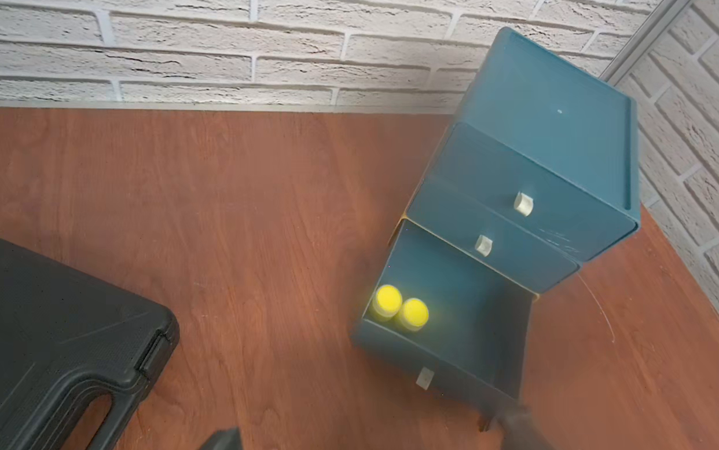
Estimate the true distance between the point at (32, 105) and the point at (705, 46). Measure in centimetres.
I get 104 centimetres.
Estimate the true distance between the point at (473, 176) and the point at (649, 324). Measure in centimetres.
I get 42 centimetres.
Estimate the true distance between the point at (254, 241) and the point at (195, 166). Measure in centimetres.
I get 13 centimetres.
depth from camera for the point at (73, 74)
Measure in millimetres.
Its depth is about 524 millimetres.
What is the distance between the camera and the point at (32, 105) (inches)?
Roughly 21 inches from the viewpoint.
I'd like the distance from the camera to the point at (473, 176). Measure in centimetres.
Roughly 38 centimetres from the viewpoint.
